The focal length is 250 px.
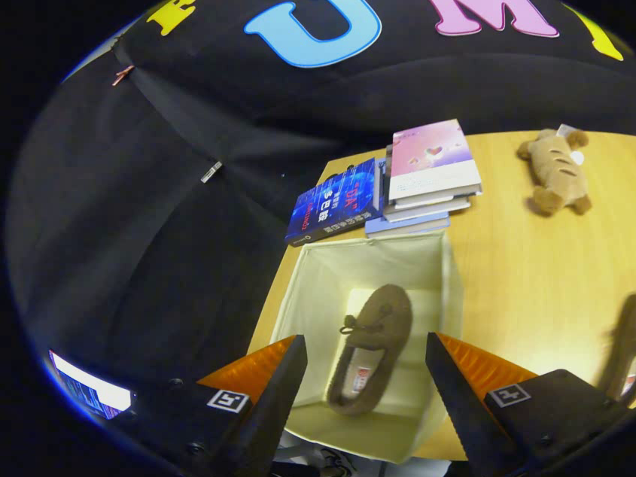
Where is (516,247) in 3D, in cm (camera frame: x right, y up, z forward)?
(32.2, -1.7, 31.0)

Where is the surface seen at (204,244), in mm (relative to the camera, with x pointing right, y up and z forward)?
(-438, -22, 877)

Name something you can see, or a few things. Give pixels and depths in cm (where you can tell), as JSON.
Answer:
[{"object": "table", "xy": [541, 263], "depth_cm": 26.7}, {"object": "lit screen", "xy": [89, 391]}, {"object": "plush bread toy", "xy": [556, 173], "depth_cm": 25.9}, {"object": "blue book", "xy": [334, 203], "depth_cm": 55.8}, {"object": "open cream fabric storage box", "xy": [308, 293], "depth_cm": 33.4}]

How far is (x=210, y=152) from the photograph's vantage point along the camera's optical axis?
895mm

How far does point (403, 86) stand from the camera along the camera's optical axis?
1.675 ft

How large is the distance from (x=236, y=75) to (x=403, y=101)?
1.789 ft

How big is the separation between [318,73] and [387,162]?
14.98 inches

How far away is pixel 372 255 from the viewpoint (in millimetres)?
312

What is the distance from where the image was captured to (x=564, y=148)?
10.58 inches

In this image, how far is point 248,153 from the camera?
923 millimetres

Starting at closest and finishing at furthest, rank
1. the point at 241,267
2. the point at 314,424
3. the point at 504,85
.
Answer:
the point at 314,424 < the point at 504,85 < the point at 241,267

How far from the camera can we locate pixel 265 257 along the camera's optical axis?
3.449 feet

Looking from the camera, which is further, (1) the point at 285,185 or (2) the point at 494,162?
(1) the point at 285,185

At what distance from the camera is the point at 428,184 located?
37.3 centimetres

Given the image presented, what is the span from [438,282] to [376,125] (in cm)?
58.1

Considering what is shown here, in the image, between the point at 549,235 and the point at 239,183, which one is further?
the point at 239,183

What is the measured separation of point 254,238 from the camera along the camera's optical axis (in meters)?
1.030

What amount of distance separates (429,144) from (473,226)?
0.217 meters
